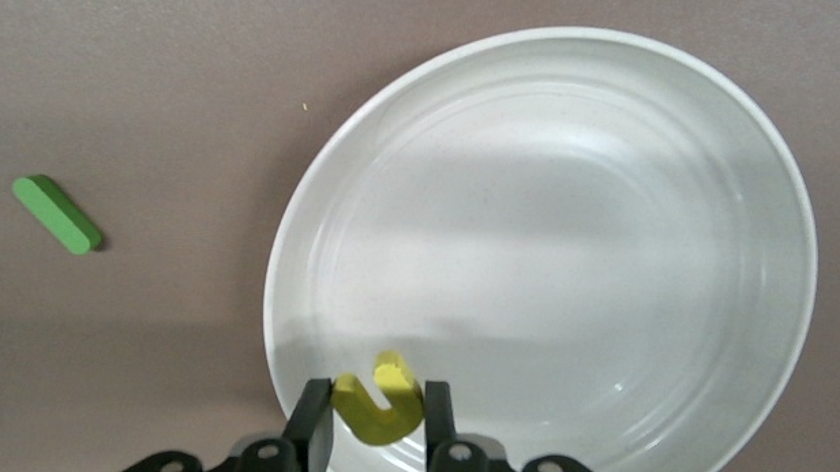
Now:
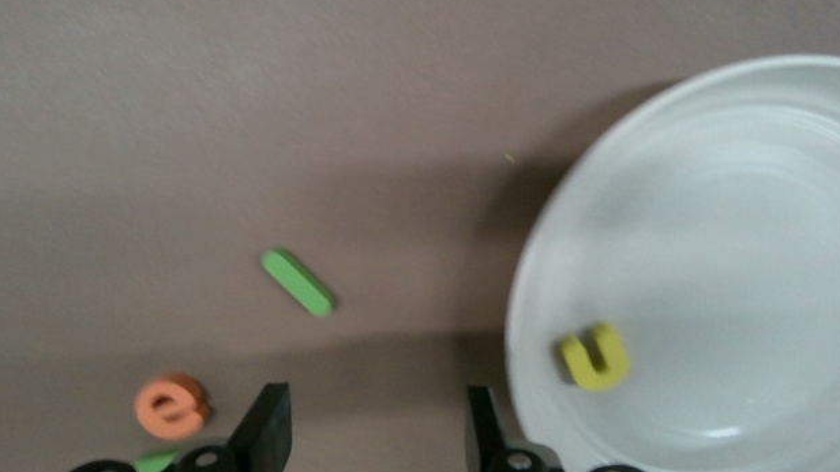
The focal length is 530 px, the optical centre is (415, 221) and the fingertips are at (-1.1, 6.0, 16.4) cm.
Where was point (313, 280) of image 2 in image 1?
[76, 215]
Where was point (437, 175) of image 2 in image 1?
[223, 114]
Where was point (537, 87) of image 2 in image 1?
[338, 31]
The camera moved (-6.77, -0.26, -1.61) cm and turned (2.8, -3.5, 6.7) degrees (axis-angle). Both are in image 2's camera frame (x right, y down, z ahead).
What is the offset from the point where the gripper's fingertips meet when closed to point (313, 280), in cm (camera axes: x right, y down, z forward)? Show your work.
In image 1: (76, 215)
Lens distortion: small
Corrected for the turn = (76, 215) rotated by (-2.8, 3.5, -6.7) degrees = (122, 277)
Disparity in x = 122 − 313 = -191 px
Pixels from centre = 122 − 415 = -293 px
Depth = (focal length × move right − pixels from centre × move ahead) / disparity = (530 × (-6.77) − (-293) × (-1.61)) / (-191) = (-3588.1 − 471.73) / (-191) = -4059.83 / (-191) = 21.3 cm
Right of the camera = (x − centre x) × depth / focal length = (313 − 415) × 21.3 / 530 = -4.1 cm
Down from the camera = (y − centre y) × depth / focal length = (280 − 221) × 21.3 / 530 = 2.4 cm
Offset = (right, down, depth) − fingertips = (-4.1, 2.4, 21.3) − (-1.1, 6.0, 16.4) = (-3.0, -3.6, 4.9) cm
Between the fingers? no
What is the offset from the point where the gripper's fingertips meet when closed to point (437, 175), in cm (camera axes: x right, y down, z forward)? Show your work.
In image 1: (223, 114)
Lens distortion: small
Corrected for the turn = (223, 114) rotated by (-2.8, 3.5, -6.7) degrees = (251, 163)
Disparity in x = 251 − 437 = -186 px
Pixels from centre = 251 − 415 = -164 px
Depth = (focal length × move right − pixels from centre × move ahead) / disparity = (530 × (-6.77) − (-164) × (-1.61)) / (-186) = (-3588.1 − 264.04) / (-186) = -3852.14 / (-186) = 20.7 cm
Right of the camera = (x − centre x) × depth / focal length = (437 − 415) × 20.7 / 530 = 0.9 cm
Down from the camera = (y − centre y) × depth / focal length = (175 − 221) × 20.7 / 530 = -1.8 cm
Offset = (right, down, depth) − fingertips = (0.9, -1.8, 20.7) − (-1.1, 6.0, 16.4) = (2.0, -7.8, 4.3) cm
Between the fingers? no
